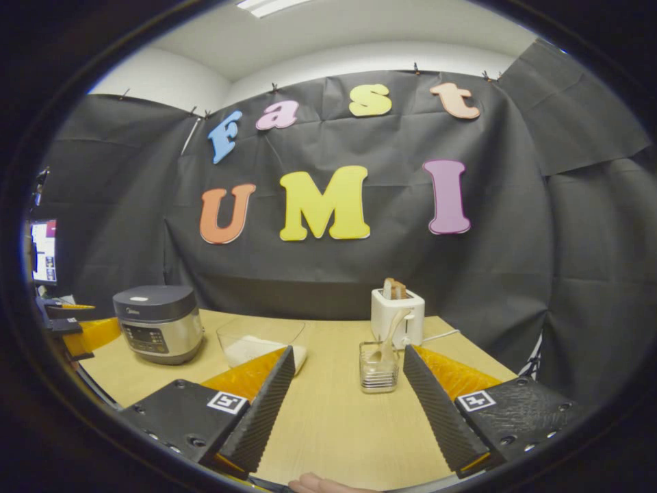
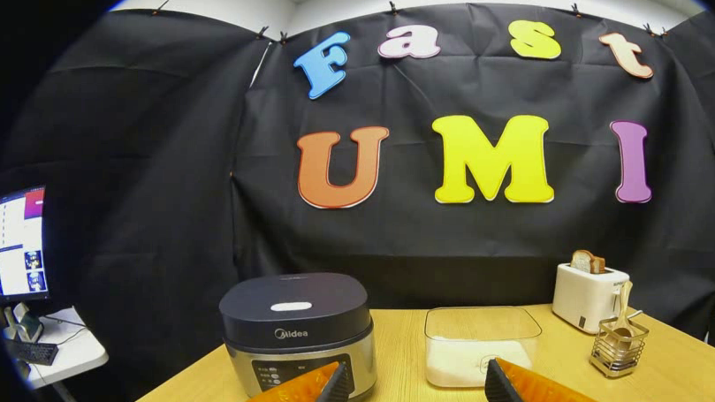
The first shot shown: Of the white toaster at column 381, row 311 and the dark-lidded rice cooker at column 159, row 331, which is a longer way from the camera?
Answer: the white toaster
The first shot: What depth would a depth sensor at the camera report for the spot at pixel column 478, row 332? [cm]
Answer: 66 centimeters
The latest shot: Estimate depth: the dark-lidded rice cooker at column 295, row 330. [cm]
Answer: 26 centimeters
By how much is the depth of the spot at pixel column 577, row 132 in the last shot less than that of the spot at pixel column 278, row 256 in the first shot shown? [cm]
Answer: 27 centimeters
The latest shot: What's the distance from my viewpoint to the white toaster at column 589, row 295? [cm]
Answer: 41 centimeters
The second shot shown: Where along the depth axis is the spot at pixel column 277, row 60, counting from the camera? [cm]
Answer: 109 centimeters
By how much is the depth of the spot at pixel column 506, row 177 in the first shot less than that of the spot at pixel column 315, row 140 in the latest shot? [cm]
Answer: 30 centimeters
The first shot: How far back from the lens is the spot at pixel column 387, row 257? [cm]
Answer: 76 centimeters
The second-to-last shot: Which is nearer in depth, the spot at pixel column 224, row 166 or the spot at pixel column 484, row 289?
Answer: the spot at pixel column 484, row 289
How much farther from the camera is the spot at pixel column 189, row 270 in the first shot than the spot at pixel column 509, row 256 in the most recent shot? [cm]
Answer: 32 centimeters
